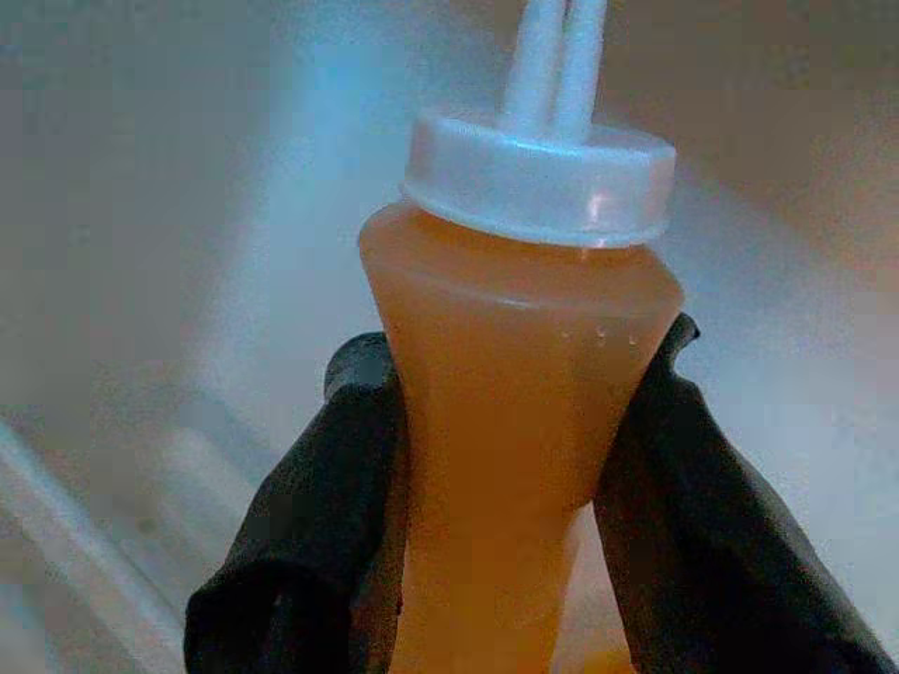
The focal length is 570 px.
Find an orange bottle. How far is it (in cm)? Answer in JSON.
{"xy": [528, 308], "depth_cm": 6.0}
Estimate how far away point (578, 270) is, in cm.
6.3
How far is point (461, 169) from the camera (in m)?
0.061
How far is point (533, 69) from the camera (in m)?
0.064
